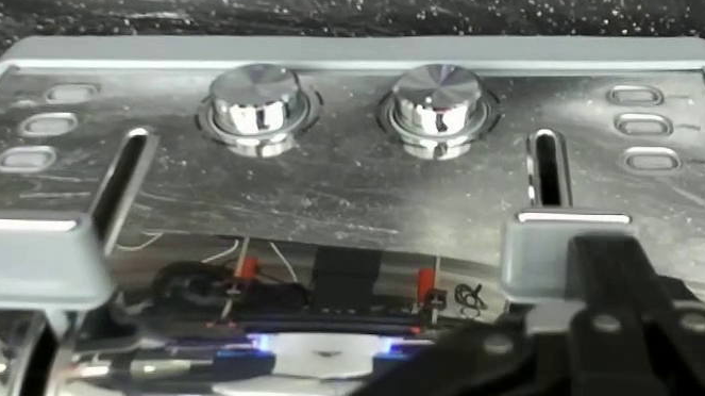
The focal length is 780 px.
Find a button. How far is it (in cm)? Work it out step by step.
Position in the image: (50, 124)
Opposite edges: (20, 125), (76, 125)
Size in the image = 76 - 20 = 56 px
Physical size ≈ 1.7 cm
Distance = focal length · physical size / size in the image = 780 · 1.7 / 56 = 23.7 cm
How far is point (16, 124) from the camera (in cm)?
23.9
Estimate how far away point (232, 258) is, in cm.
20.2
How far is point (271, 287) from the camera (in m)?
0.196
